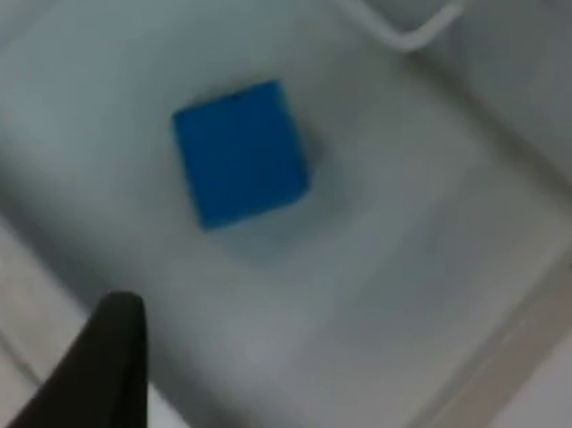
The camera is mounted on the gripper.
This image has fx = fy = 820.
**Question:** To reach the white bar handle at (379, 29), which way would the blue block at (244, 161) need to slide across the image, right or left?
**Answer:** right

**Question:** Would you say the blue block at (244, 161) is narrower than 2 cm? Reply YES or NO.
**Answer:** NO

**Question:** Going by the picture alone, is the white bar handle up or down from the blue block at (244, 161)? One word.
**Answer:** up

